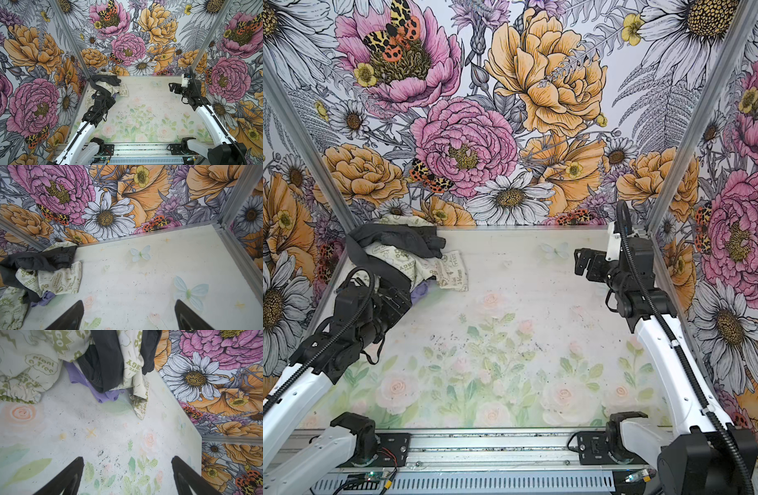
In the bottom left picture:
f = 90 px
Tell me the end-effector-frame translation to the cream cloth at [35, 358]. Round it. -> left: 16 cm; up: 9 cm; forward: 13 cm
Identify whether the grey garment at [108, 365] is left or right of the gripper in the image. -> left
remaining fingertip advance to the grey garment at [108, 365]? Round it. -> approx. 17 cm
